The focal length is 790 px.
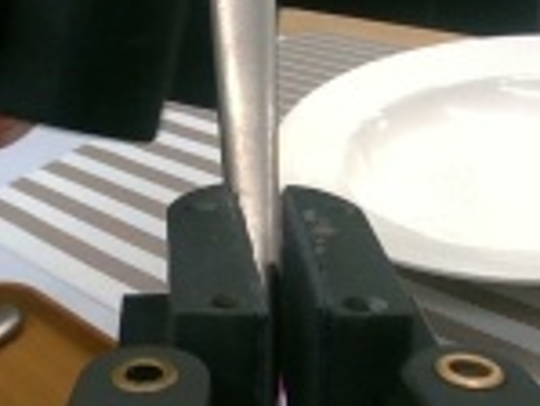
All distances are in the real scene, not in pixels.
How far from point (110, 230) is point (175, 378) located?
0.311m

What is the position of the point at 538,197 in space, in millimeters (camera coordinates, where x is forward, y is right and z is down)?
(347, 113, -2)

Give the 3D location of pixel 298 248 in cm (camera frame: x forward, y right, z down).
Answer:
(9.4, 0.3, 0.5)

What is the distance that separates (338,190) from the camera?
0.338m

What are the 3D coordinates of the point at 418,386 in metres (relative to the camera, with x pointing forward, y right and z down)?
(0.071, 0.013, 0.016)

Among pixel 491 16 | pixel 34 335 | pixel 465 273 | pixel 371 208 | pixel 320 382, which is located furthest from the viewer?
pixel 491 16

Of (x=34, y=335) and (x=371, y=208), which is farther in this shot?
(x=371, y=208)

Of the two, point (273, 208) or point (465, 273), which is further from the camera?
point (465, 273)

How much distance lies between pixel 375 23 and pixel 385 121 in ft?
0.874

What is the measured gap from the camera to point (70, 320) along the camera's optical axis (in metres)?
0.293

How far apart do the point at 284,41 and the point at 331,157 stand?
0.234 meters

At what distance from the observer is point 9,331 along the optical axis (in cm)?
30.2

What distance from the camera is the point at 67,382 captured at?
0.909 ft

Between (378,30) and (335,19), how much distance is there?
53 mm

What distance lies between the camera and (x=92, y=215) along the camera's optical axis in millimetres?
388

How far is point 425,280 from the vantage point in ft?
1.029

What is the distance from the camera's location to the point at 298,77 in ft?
1.677

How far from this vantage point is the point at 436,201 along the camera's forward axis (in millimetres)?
356

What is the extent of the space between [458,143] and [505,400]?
0.333 metres

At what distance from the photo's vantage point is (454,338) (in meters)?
0.283

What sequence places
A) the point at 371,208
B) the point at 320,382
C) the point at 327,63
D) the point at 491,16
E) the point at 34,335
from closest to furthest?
the point at 320,382, the point at 34,335, the point at 371,208, the point at 327,63, the point at 491,16

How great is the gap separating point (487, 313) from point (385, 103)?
13.8cm

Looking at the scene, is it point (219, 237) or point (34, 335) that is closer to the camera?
point (219, 237)
